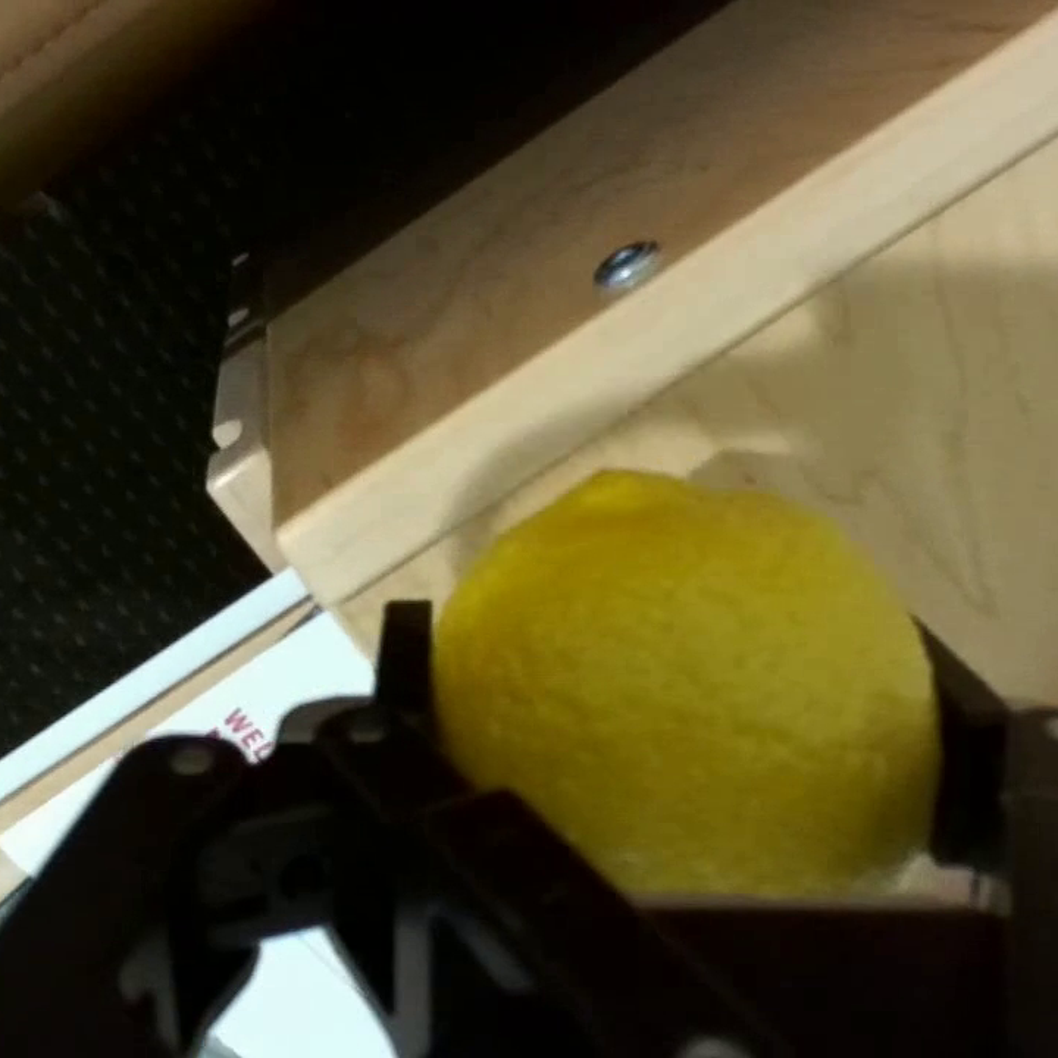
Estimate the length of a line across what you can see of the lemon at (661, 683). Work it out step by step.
Physical size ≈ 6.2 cm
Edge pixels: (433, 680), (930, 687)
Size in the image = √((930 − 433)² + (687 − 680)²) = 497 px
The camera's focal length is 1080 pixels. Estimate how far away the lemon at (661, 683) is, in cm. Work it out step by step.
Depth = focal length × physical size / size in the image = 1080 × 6.2 / 497 = 13.5 cm
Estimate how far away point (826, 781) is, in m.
0.126
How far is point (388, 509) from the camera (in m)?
0.195
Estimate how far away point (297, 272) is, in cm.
41.7
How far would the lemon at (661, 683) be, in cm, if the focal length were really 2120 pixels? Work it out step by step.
Depth = focal length × physical size / size in the image = 2120 × 6.2 / 497 = 26.4 cm
